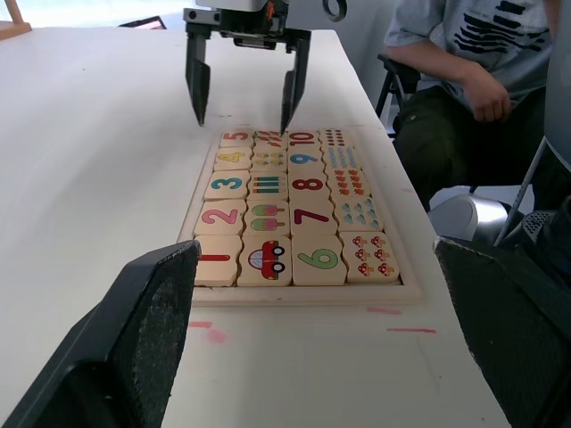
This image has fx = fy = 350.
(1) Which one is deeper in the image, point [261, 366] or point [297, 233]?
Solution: The farther one is point [297, 233].
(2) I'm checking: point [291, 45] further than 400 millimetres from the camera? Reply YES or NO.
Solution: NO
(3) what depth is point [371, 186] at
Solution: It's 255 millimetres away.
